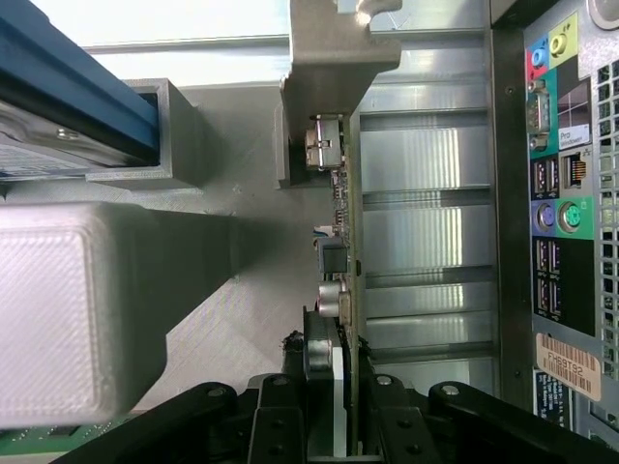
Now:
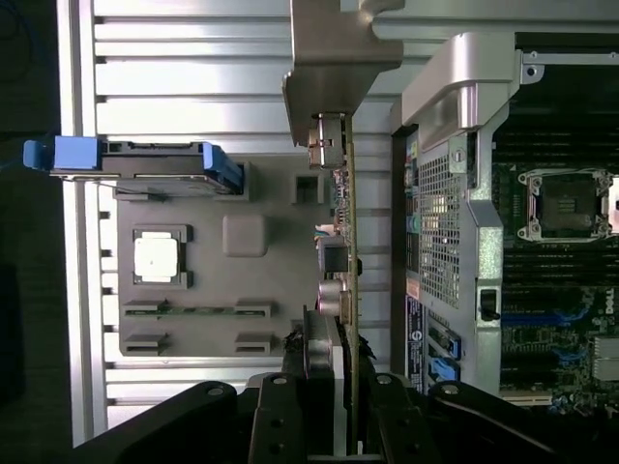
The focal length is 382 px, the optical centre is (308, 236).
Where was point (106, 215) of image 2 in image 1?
out of view
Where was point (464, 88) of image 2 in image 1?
out of view
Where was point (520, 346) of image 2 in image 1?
out of view
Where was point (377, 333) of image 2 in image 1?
hidden
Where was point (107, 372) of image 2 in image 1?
out of view
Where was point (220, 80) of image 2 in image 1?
out of view
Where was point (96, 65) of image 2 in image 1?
out of view
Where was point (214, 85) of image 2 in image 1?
out of view
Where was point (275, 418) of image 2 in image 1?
on the gripper
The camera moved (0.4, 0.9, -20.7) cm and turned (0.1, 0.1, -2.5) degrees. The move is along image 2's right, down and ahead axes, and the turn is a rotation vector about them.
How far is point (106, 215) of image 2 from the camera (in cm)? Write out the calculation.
Same point in image 1: out of view, so can't triangulate
Estimated depth ≈ 39.9 cm
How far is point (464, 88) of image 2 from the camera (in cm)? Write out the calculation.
Same point in image 1: out of view, so can't triangulate
Estimated depth ≈ 23.8 cm
